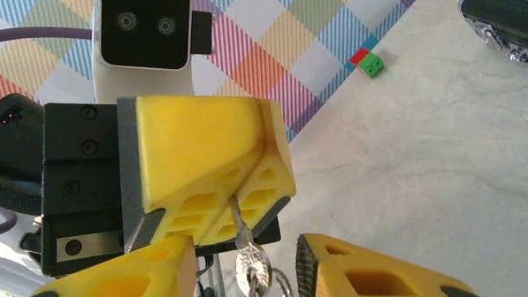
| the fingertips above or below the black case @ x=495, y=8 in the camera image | below |
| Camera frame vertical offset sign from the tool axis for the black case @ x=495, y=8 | up |
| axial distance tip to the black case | 31 cm |
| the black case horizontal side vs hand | right |
